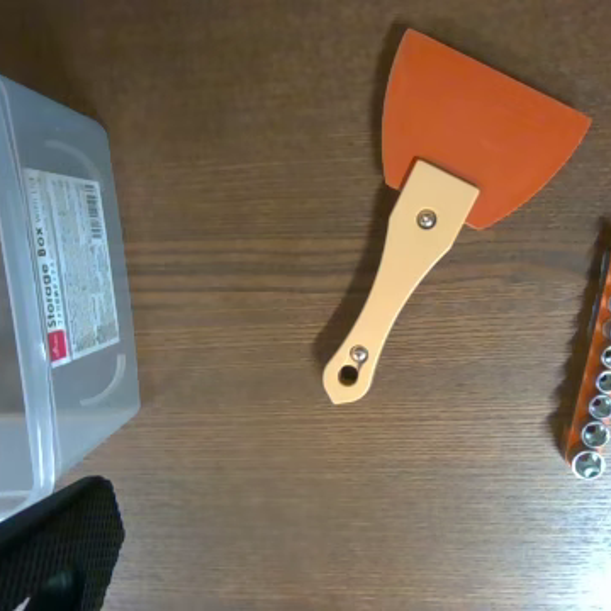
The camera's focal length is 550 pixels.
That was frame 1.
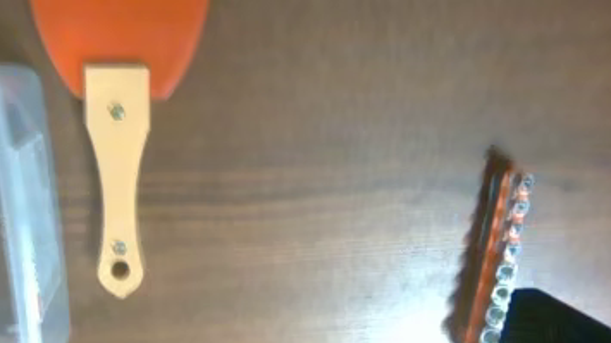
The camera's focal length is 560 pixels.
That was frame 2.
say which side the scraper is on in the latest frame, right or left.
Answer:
left
